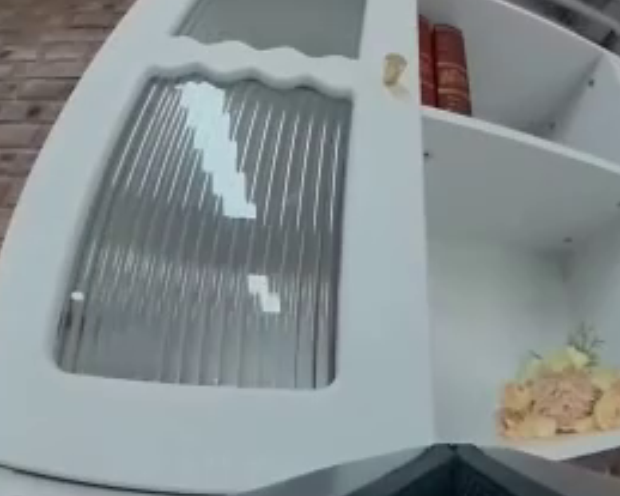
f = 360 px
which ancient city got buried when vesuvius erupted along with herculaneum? that was pompeii.
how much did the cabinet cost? i can't tell the price from a photo.
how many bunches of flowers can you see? there's one bunch of flowers.
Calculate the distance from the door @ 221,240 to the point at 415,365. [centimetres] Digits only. 15.4
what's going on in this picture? it's a close, tilted view of a white cabinet with a ribbed glass door, next to open shelves holding some reddish books and a bunch of pale flowers, with brick behind it.
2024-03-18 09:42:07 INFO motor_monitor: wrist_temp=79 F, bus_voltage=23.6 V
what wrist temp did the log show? the log shows a wrist temp of 79 F.
